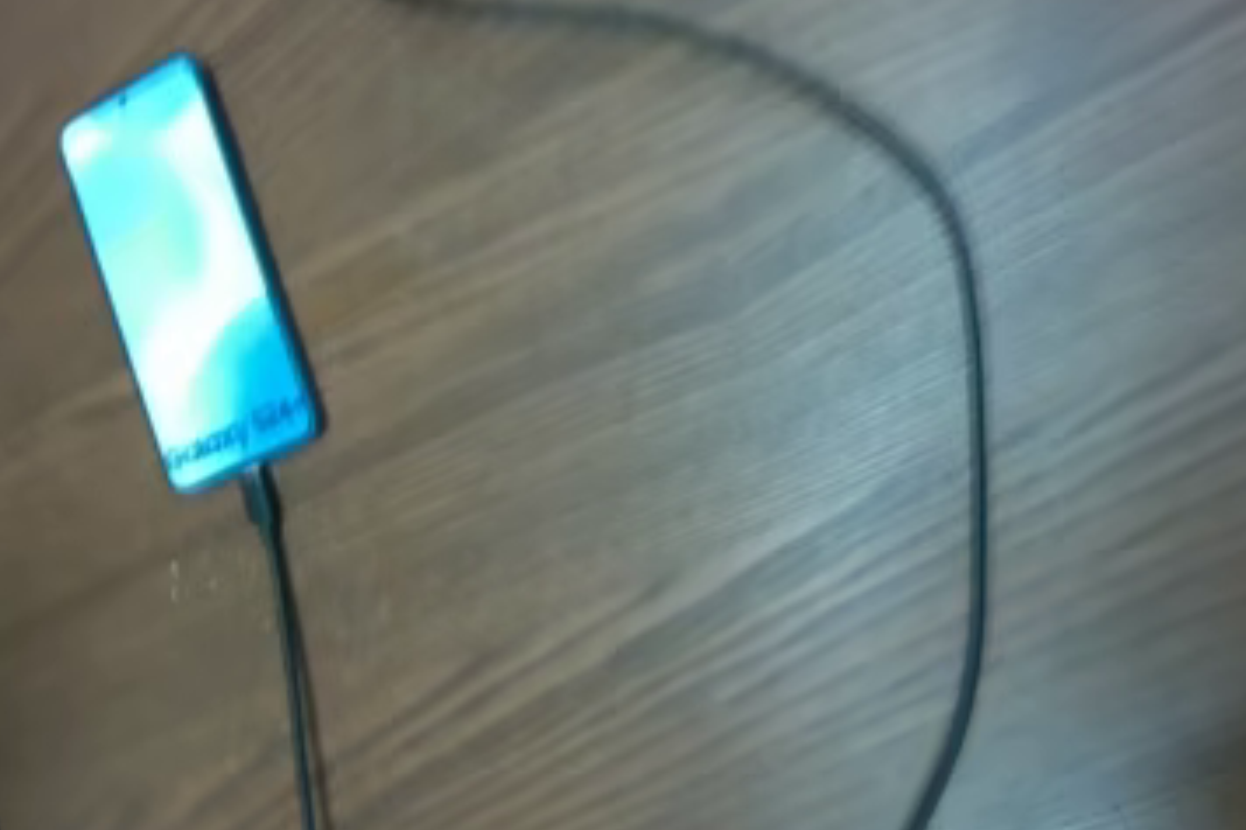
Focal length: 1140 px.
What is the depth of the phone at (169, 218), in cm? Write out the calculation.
True size ≈ 15.5 cm
Endpoints: (126, 86), (249, 462)
Size in the image = √((249 - 126)² + (462 - 86)²) = 396 px
Distance = focal length × true size / size in the image = 1140 × 15.5 / 396 = 44.6 cm
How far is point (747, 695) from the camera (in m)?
0.389
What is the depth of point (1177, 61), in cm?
33.0
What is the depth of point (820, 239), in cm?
36.8
